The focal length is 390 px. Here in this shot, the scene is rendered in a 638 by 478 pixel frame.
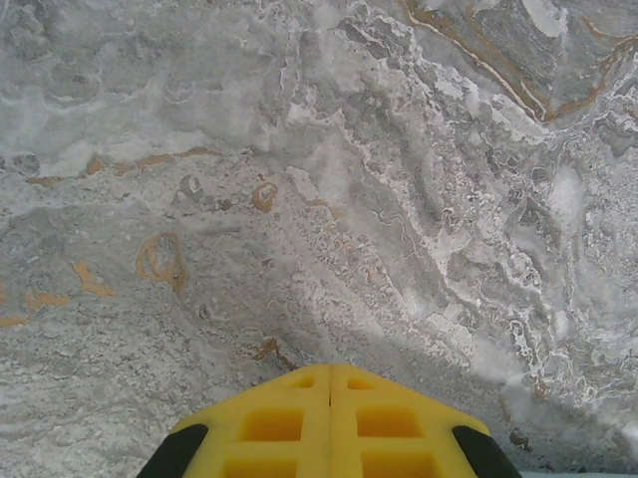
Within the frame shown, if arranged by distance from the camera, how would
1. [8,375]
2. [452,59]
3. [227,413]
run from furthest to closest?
[452,59] > [8,375] > [227,413]

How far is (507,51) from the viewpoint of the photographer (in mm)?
137

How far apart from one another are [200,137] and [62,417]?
85 millimetres

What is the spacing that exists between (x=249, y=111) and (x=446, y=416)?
0.094 meters

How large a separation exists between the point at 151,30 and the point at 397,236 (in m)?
0.094

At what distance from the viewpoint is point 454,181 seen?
13.2cm

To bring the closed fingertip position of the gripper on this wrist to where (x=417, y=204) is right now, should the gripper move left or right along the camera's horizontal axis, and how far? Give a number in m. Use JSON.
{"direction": "right", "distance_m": 0.029}

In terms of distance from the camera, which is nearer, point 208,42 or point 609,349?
point 208,42

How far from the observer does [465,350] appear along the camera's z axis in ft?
0.442

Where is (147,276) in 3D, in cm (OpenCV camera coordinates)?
(-4.9, 1.0, 10.9)

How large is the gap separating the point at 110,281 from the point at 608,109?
0.183 meters

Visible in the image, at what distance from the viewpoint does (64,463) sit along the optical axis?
0.105 metres

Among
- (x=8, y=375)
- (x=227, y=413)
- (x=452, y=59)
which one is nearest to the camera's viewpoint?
(x=227, y=413)

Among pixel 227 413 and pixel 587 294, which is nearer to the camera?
pixel 227 413

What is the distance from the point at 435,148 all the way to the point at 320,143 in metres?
0.039

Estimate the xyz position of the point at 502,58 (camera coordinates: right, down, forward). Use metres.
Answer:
(0.063, -0.064, 0.136)

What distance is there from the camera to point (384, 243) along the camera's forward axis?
0.126 meters

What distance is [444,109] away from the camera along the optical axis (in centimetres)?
13.1

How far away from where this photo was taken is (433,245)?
13.1cm

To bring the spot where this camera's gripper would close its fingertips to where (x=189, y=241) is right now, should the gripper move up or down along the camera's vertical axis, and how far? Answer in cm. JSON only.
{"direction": "up", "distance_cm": 3.4}

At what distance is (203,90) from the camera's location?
0.366 feet

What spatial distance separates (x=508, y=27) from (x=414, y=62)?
0.040m

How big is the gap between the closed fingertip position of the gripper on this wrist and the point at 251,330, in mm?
34

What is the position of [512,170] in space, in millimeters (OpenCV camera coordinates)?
(67, -24, 138)

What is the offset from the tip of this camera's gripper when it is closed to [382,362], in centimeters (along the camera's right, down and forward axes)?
(1.8, 0.5, 3.4)

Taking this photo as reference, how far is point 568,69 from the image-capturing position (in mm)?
143
